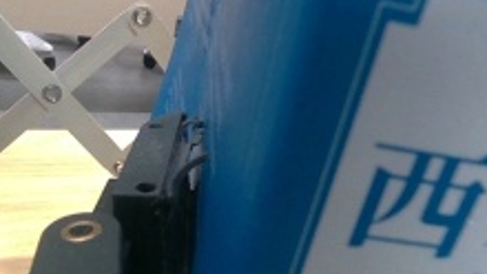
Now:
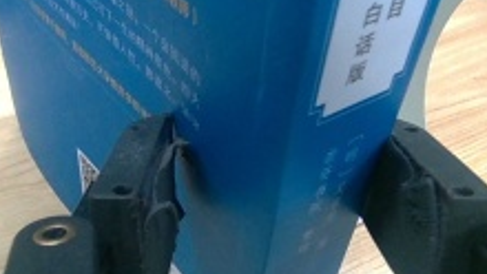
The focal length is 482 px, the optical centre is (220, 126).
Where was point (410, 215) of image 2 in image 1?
out of view
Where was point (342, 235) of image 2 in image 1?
out of view
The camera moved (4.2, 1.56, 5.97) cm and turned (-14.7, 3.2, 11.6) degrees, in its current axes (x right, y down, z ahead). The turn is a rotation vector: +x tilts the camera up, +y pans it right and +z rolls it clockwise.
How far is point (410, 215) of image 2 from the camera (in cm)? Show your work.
In image 1: out of view, so can't triangulate
Estimated depth ≈ 8.0 cm
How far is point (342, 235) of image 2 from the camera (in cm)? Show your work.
In image 1: out of view, so can't triangulate
Estimated depth ≈ 9.6 cm
